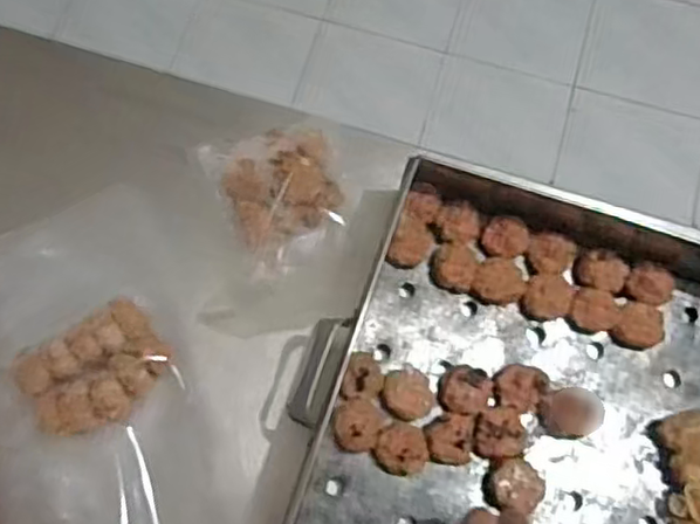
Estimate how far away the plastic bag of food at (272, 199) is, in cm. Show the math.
Edges: (254, 136), (311, 254)
Actual span: about 13.0 cm
Apparent span = sqrt((311 - 254)^2 + (254 - 136)^2) = 131 px
Focal length: about 750 px
Distance from the camera = focal length * actual span / apparent span = 750 * 13.0 / 131 = 74.4 cm
